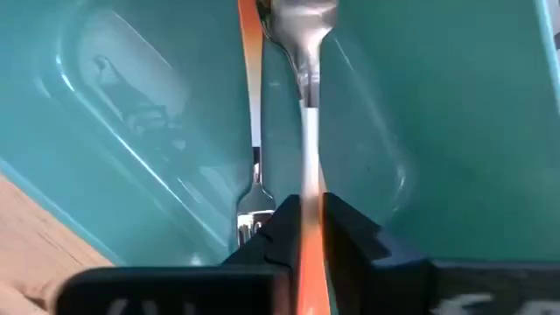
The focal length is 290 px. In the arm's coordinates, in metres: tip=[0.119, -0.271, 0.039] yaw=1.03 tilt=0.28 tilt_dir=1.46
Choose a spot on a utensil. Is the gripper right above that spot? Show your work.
Utensil: pixel (255, 205)
Going straight down, the gripper lands at: (283, 173)
Offset right in the image: about -0.014 m
Offset up in the image: about -0.017 m
Image right, in the arm's axes = (cos(yaw), sin(yaw)) = (cos(1.03), sin(1.03)) = (0.515, 0.857)
Image up, in the arm's axes = (-sin(yaw), cos(yaw)) = (-0.857, 0.515)
Move = offset right * image right + offset up * image up = -0.014 * (0.515, 0.857) + (-0.017) * (-0.857, 0.515) = (0.007, -0.021) m
Target = tip + move = (0.119, -0.271) + (0.007, -0.021) = (0.126, -0.292) m
Length of the move = sqrt(0.007^2 + (-0.021)^2) = 0.022 m
Lined up (within 0.02 m)? 0.022 >= 0.02, so no
